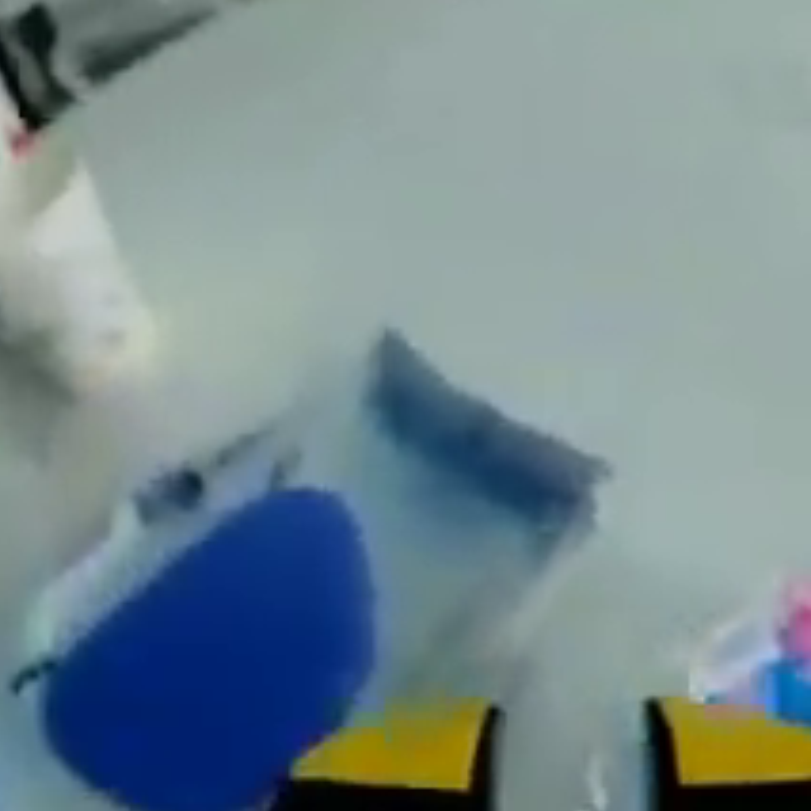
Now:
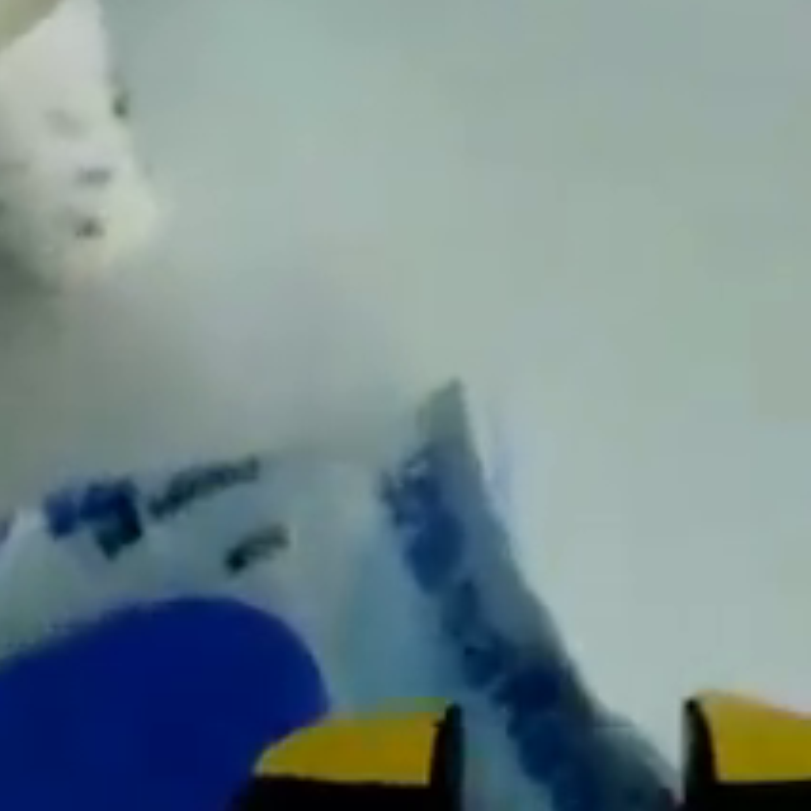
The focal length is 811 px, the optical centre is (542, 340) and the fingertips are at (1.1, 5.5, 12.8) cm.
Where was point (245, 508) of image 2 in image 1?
[274, 446]
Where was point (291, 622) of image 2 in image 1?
[334, 490]
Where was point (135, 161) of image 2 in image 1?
[136, 289]
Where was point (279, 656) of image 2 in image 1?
[333, 526]
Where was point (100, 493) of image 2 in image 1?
[169, 479]
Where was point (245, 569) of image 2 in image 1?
[284, 479]
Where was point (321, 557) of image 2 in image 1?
[335, 450]
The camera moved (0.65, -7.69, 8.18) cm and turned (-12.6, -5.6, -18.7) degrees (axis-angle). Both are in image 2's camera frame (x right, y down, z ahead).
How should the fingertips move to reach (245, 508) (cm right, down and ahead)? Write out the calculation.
Match in image 1: (274, 446)
Lens distortion: large, but it mostly cancels out here
With the camera's turn undone = (274, 446) rotated by (12.6, 5.6, 18.7) degrees = (366, 192)
Shift in y = 192 - 508 = -316 px
Pixels from centre = 192 - 340 = -148 px
Depth = (focal length · move down - pixels from centre · move ahead) / shift = (811 · (-7.69) - (-148) · 8.18) / (-316) = (-6236.59 - (-1210.64)) / (-316) = -5025.95 / (-316) = 15.9 cm
Right of the camera ≈ -6.2 cm
Down from the camera ≈ 3.5 cm
Offset = (right, down, depth) - fingertips = (-6.2, 3.5, 15.9) - (1.1, 5.5, 12.8) = (-7.3, -2.0, 3.1) cm
If I closed now, would that point be between the fingertips? no
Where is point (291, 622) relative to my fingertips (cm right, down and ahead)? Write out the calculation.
Match in image 1: (334, 490)
Lens distortion: large, but it mostly cancels out here
With the camera's turn undone = (334, 490) rotated by (12.6, 5.6, 18.7) degrees = (410, 252)
Shift in y = 252 - 622 = -370 px
Pixels from centre = 252 - 340 = -88 px
Depth = (focal length · move down - pixels from centre · move ahead) / shift = (811 · (-7.69) - (-88) · 8.18) / (-370) = (-6236.59 - (-719.84)) / (-370) = -5516.75 / (-370) = 14.9 cm
Right of the camera ≈ -5.0 cm
Down from the camera ≈ 5.6 cm
Offset = (right, down, depth) - fingertips = (-5.0, 5.6, 14.9) - (1.1, 5.5, 12.8) = (-6.1, 0.1, 2.1) cm
If I closed now, would that point be between the fingertips? no
